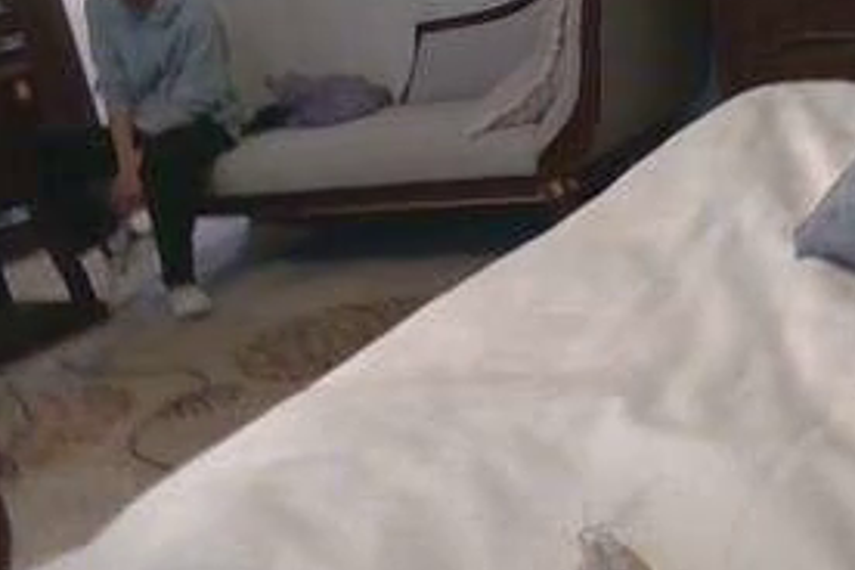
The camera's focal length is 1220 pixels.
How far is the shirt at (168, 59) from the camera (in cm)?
361.4
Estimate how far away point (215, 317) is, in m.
3.495
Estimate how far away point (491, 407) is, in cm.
75.2
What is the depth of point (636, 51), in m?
3.123
